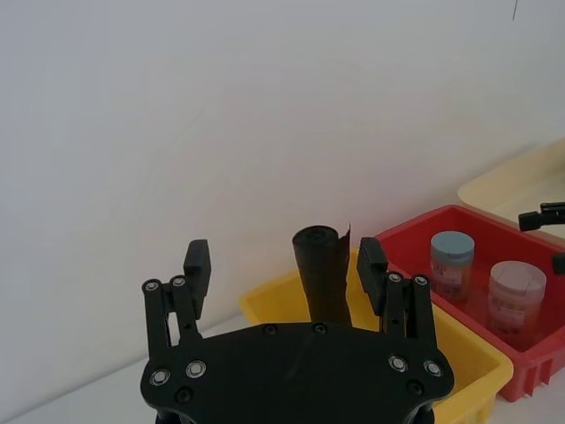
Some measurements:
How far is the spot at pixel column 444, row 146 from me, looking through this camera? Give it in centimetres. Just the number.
56.8
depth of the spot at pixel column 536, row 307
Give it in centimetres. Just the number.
35.3
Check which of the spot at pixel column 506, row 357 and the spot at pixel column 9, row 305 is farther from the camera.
spot at pixel column 9, row 305
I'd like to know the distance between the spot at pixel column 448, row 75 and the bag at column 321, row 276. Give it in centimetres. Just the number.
38.8
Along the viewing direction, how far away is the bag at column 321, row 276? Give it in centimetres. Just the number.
32.0
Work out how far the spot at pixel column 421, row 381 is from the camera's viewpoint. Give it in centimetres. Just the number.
10.7
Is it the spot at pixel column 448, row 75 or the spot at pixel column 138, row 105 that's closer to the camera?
spot at pixel column 138, row 105
